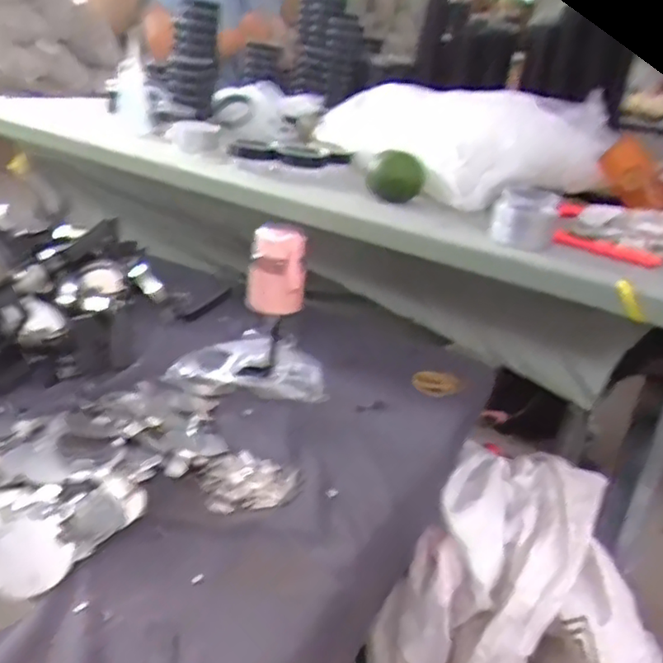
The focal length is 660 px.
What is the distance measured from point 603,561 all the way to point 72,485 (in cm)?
59.4

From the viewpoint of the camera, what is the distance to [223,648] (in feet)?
1.408

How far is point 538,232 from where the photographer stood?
0.744m

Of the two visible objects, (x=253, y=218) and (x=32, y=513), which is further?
(x=253, y=218)

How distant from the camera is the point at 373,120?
1.040m

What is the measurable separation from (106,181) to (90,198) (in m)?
0.080

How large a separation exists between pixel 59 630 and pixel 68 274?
0.507 metres

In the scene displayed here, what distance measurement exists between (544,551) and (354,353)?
369 millimetres

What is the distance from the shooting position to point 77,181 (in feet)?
3.759

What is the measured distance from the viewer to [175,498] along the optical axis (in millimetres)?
544

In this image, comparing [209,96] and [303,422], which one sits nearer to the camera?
[303,422]

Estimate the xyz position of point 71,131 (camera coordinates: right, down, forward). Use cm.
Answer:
(-43.0, -33.0, 108.3)

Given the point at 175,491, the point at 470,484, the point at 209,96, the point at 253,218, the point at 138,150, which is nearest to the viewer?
the point at 175,491

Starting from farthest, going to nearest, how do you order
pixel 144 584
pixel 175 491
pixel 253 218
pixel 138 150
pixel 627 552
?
pixel 627 552 → pixel 138 150 → pixel 253 218 → pixel 175 491 → pixel 144 584

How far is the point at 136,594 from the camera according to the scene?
458 mm

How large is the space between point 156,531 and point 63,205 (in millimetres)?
862

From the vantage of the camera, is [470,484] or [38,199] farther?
[38,199]

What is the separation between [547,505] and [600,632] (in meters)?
0.147

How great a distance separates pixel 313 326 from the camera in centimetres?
94.6

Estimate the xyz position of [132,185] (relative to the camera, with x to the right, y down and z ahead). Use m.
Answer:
(-0.328, -0.241, 1.078)

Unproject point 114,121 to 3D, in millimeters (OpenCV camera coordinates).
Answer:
(-352, -340, 1062)

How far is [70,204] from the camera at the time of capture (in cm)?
119.3

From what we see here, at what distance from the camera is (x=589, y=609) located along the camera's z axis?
2.399 ft
